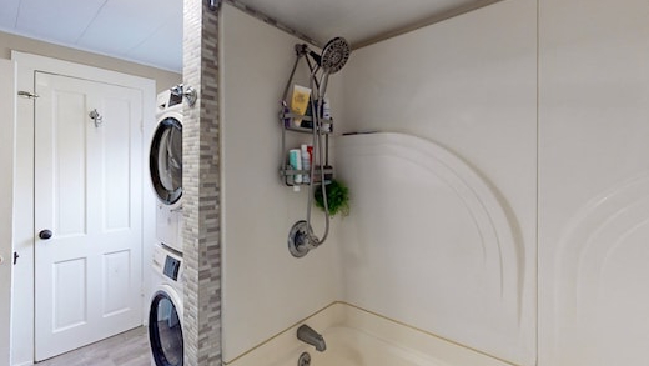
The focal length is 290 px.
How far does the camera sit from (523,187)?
50.1 inches

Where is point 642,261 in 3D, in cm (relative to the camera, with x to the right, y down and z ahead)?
(106, 26, 110)

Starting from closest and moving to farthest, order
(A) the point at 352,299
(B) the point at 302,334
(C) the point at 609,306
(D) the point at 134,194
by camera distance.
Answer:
(C) the point at 609,306
(B) the point at 302,334
(A) the point at 352,299
(D) the point at 134,194

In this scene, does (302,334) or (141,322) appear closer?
(302,334)

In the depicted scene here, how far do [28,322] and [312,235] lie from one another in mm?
2330

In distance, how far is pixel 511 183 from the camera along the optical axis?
130 centimetres

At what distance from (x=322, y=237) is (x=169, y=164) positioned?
0.97m

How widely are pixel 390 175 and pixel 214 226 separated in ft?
3.05

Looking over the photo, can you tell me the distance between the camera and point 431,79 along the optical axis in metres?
1.46

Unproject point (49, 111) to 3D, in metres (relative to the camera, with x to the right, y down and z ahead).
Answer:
(-2.13, -0.55, 2.03)

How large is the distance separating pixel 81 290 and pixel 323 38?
2677 mm

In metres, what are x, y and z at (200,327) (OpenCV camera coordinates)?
(-0.48, 0.56, 1.10)

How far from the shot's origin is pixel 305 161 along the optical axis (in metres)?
1.39

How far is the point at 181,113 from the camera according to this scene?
133 cm

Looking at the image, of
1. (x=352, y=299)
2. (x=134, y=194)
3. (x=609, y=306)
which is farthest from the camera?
(x=134, y=194)

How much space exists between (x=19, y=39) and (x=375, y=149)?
2.65m

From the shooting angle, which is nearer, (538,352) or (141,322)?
(538,352)

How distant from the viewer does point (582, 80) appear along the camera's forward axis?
1.15m

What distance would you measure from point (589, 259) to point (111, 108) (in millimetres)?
3178

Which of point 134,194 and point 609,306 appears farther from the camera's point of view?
point 134,194

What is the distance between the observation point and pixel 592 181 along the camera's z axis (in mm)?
1154

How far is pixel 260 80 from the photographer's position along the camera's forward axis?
1261 millimetres

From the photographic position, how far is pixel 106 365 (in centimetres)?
207
